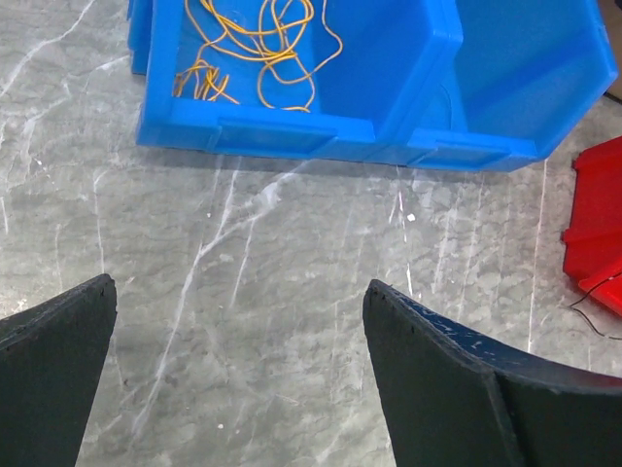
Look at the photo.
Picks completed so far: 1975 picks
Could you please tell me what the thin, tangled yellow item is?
It looks like a length of yellow cord or string.

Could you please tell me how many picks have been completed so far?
1975 picks

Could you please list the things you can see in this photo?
Blue bins, yellow cord, a red object, dark gripper fingers, grey marbled surface

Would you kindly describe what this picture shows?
A gripper's two dark fingers are above a grey marbled surface, with blue bins ahead, one holding a tangled yellow cord, and a red object at the right edge.

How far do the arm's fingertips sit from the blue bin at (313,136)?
13.3 centimeters.

